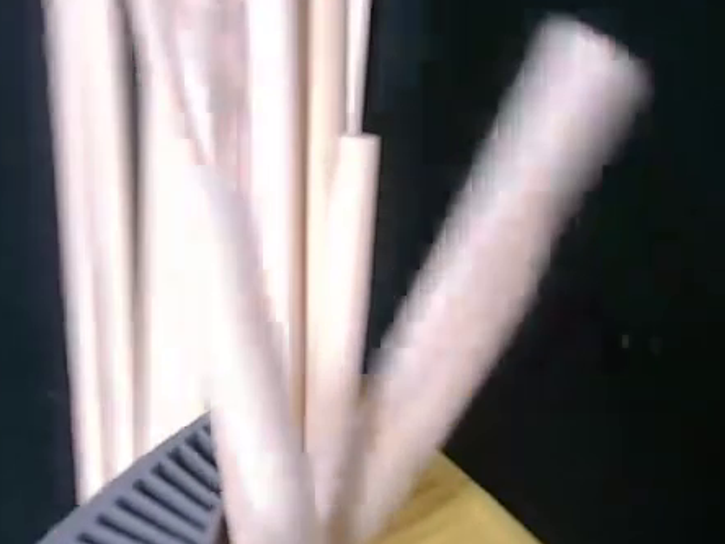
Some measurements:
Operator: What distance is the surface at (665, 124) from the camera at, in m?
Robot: In this image, the depth of the surface at (665, 124) is roughly 0.134 metres.
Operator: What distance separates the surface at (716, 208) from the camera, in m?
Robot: From where the picture was taken, the surface at (716, 208) is about 0.137 metres away.
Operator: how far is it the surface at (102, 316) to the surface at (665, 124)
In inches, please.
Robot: The vector from the surface at (102, 316) to the surface at (665, 124) has a length of 4.2 inches.
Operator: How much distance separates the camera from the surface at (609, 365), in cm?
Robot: The distance between the lens and the surface at (609, 365) is 14.4 centimetres.
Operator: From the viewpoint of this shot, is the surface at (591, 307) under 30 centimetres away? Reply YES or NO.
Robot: YES.
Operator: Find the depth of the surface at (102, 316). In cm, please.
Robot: From the lens, the surface at (102, 316) is about 13.4 centimetres away.
